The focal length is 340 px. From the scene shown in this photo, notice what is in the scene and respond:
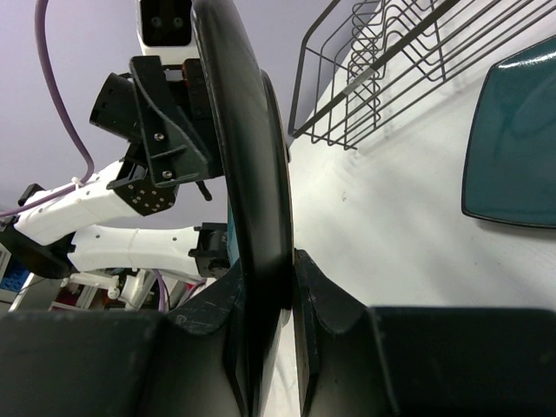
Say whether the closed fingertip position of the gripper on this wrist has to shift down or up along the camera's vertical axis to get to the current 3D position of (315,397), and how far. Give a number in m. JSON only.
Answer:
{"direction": "down", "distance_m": 0.017}

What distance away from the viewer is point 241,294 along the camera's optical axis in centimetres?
9.2

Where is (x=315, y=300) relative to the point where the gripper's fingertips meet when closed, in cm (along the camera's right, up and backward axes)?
(1.0, -0.3, 6.2)

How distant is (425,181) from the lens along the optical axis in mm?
395

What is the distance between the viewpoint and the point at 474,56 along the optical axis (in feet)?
1.311

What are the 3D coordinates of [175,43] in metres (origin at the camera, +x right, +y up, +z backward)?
(-0.081, 0.134, -0.278)

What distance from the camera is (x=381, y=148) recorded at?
19.12 inches

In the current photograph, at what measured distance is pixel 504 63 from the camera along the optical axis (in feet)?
1.095

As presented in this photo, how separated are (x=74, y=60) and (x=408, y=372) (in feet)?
2.466

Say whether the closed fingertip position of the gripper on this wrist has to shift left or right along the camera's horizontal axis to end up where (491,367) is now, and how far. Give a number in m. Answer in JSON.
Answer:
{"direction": "right", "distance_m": 0.019}

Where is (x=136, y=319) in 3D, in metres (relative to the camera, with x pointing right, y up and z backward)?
(-0.014, -0.011, -0.034)

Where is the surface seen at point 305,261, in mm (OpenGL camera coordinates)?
(11, -19, -124)

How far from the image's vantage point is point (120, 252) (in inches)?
20.18

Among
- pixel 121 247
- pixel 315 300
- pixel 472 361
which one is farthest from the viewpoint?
pixel 121 247

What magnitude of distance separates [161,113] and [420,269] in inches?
11.41

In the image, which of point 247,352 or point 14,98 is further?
point 14,98

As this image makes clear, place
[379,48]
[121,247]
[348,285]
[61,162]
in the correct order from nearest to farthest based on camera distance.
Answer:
[348,285] < [121,247] < [379,48] < [61,162]

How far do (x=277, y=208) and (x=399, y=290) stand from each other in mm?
297

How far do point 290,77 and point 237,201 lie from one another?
0.690m

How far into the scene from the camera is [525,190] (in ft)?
0.905

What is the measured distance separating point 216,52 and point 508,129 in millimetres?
321

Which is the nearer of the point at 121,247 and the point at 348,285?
the point at 348,285

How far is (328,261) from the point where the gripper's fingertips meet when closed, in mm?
354

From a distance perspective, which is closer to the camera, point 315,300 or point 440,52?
point 315,300

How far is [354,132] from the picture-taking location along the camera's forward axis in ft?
1.836

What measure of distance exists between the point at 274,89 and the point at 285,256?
2.183 feet

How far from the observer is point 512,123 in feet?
1.013
